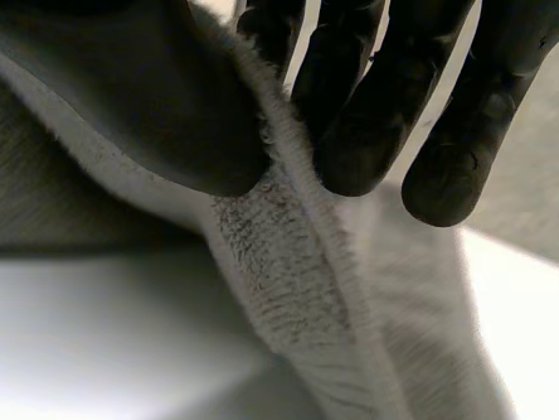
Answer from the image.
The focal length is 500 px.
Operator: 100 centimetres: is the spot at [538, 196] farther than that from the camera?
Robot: no
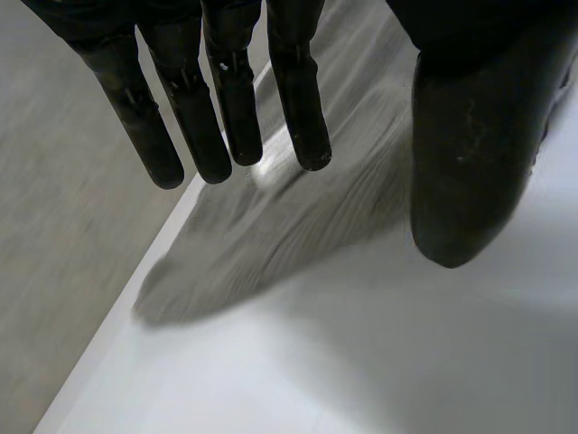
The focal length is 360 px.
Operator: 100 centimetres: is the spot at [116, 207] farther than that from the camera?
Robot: no
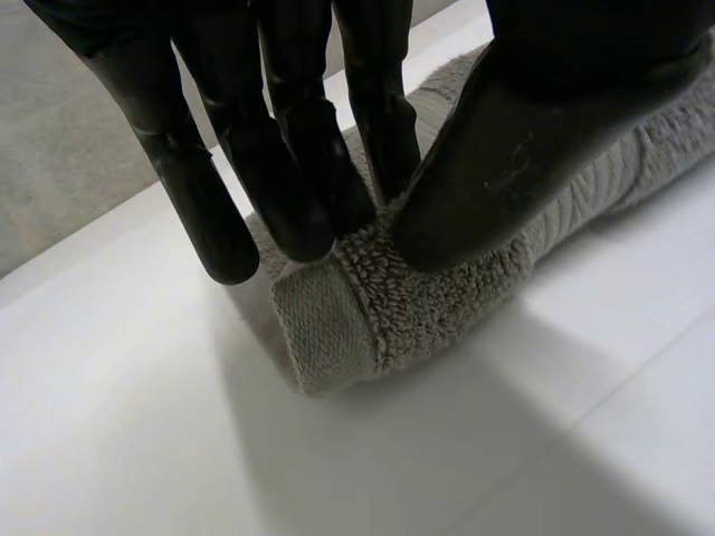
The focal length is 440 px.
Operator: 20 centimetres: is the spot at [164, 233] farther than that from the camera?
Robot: yes
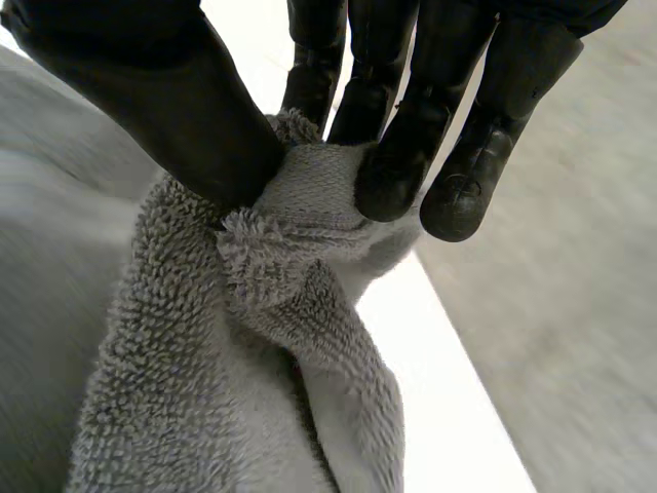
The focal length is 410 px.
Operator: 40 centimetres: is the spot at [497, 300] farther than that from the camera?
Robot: yes
